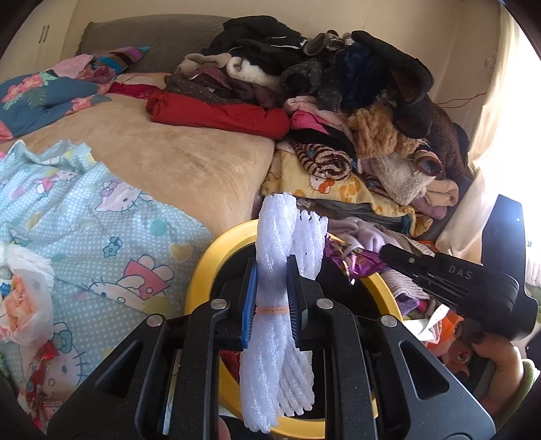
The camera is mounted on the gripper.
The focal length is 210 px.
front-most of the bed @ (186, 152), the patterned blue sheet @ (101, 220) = patterned blue sheet
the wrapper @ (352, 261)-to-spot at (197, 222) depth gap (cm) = 8.4
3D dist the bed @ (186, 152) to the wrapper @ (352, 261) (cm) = 41.2
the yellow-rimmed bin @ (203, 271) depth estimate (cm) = 17.2
